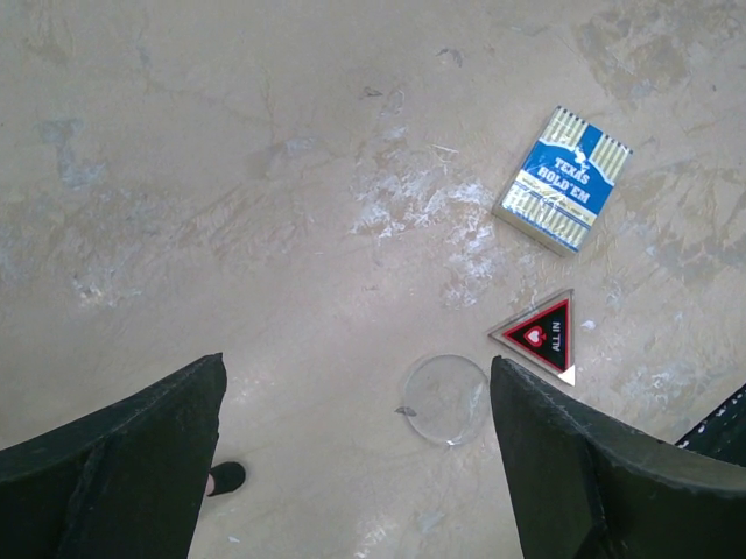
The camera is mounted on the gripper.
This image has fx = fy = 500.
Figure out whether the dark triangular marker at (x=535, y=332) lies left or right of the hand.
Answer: Right
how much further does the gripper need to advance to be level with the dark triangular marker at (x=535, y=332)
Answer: 134 mm
